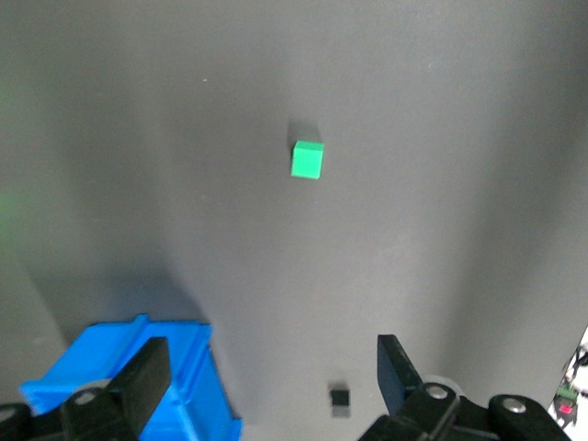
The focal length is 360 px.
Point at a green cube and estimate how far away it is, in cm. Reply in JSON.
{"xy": [307, 156], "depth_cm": 43.6}
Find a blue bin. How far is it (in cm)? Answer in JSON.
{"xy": [193, 412], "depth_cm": 56.9}
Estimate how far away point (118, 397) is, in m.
0.114
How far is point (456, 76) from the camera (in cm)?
40.2
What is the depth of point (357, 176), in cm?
47.3
